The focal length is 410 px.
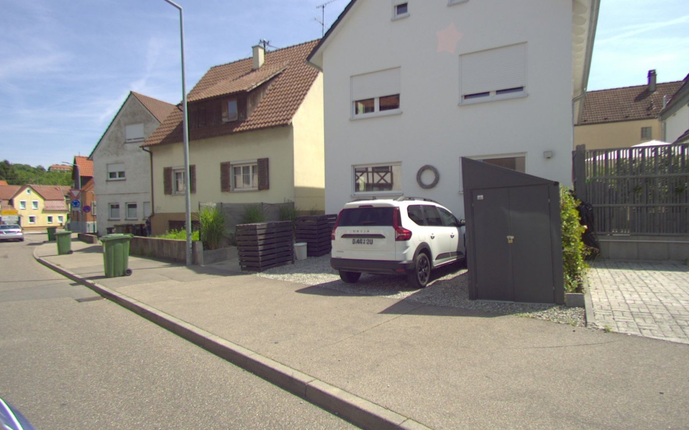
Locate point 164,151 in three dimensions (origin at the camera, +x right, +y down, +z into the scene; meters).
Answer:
(-9.26, -3.18, 20.79)

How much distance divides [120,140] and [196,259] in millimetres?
24027

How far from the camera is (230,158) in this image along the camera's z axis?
1852 cm

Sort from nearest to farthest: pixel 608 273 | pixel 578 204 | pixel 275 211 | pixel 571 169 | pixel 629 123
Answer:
1. pixel 578 204
2. pixel 608 273
3. pixel 571 169
4. pixel 275 211
5. pixel 629 123

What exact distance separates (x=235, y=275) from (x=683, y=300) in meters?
8.31

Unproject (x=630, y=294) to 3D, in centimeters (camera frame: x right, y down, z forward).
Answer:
(390, 106, 562)

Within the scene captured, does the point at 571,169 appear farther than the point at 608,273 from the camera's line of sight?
Yes

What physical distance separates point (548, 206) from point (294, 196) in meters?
12.3

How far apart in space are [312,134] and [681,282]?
46.7 ft

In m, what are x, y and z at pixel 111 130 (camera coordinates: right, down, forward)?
(-18.21, -6.40, 31.58)

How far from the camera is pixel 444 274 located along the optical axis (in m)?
8.80

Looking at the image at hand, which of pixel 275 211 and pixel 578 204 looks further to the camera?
pixel 275 211

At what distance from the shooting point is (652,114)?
2693 cm

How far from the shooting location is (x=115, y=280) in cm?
982

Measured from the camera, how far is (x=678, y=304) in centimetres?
499

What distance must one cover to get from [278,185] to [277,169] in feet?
2.14

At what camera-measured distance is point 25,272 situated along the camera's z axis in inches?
514

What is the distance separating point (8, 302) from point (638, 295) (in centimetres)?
1070

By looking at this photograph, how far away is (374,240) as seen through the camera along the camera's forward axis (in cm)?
726

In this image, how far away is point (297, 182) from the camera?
668 inches

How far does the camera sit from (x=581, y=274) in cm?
555

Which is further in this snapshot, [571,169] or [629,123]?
[629,123]

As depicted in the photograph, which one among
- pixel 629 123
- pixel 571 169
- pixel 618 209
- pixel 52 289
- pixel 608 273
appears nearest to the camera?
pixel 608 273
